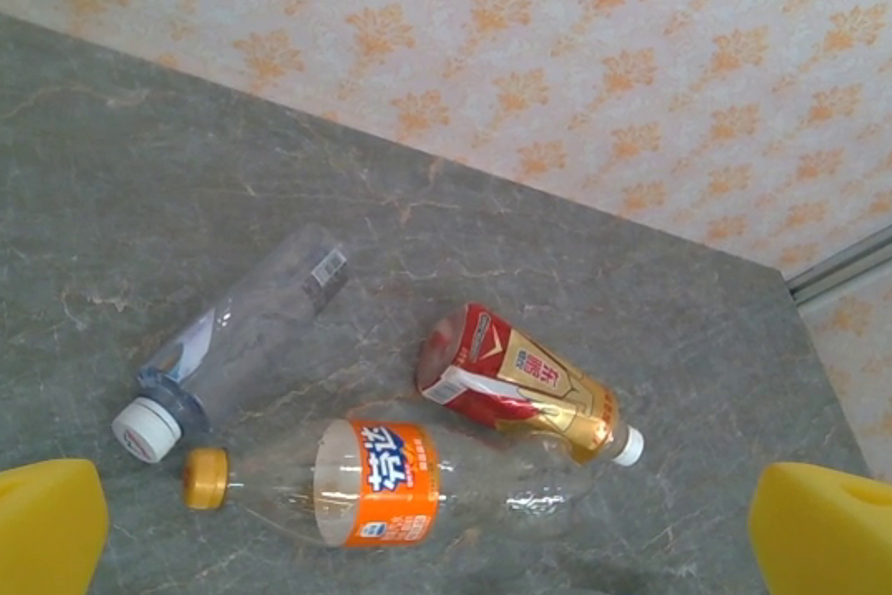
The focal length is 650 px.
(1) If a wipe transition reveals the image starting from the left edge, is the gripper revealed after or before the white cap located at column 148, row 431?
Options: before | after
Solution: after
(2) Which vertical line of a 3x3 composition grid lies farther from the white-capped bottle located at column 206, row 373: left or right?
Options: right | left
Solution: right
(3) The white cap located at column 148, row 431 lands on which side, right or left, if the image is flipped side-to-side?
Options: left | right
Solution: right
